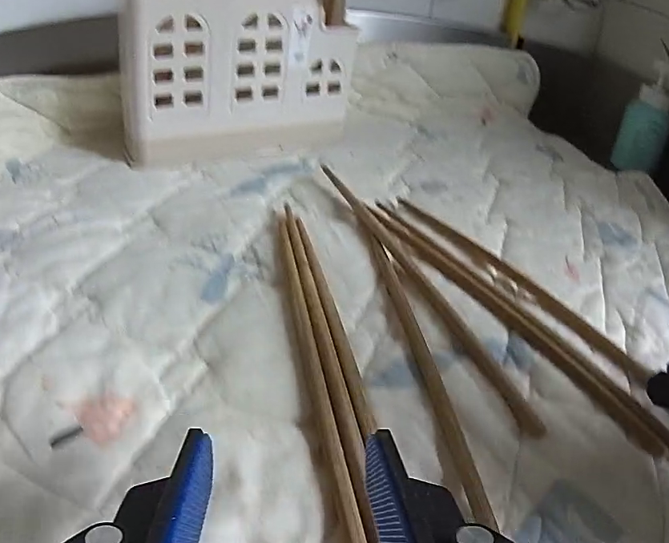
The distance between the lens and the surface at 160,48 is 30.6 cm.
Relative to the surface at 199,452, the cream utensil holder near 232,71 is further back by 24.0 cm.
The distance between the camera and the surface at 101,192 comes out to 31.5 cm.
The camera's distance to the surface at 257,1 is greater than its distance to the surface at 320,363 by 11.0 cm.
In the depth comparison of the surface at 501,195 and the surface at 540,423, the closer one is the surface at 540,423.
